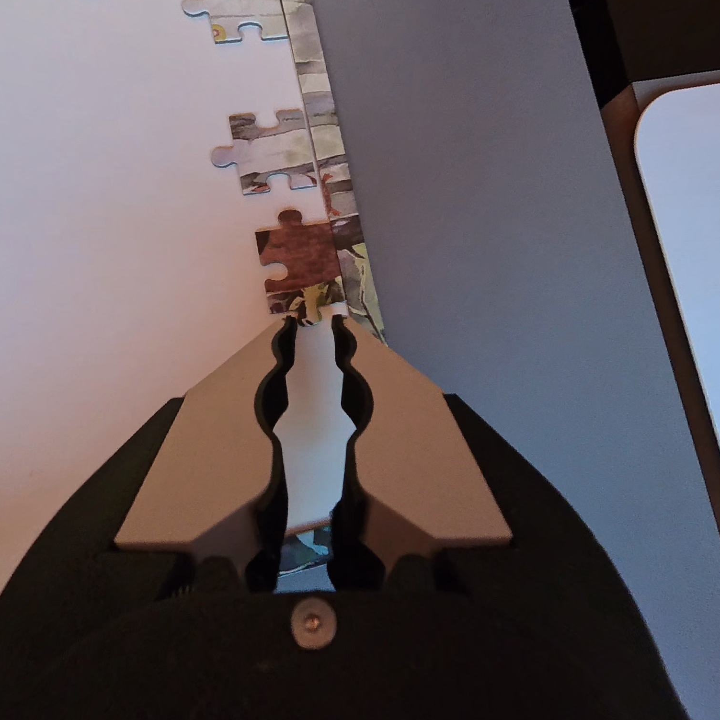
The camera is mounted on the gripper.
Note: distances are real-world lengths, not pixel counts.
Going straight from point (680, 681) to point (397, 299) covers 197 millimeters.
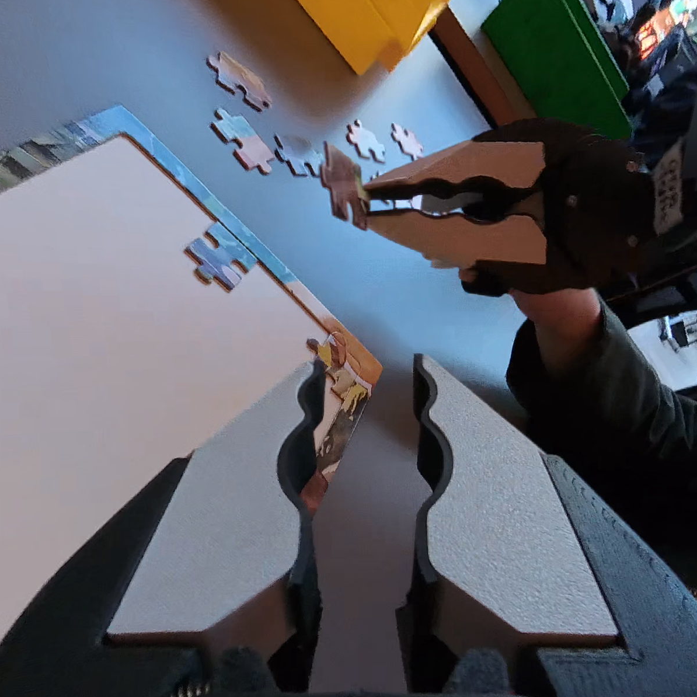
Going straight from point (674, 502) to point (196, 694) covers 435 millimeters.
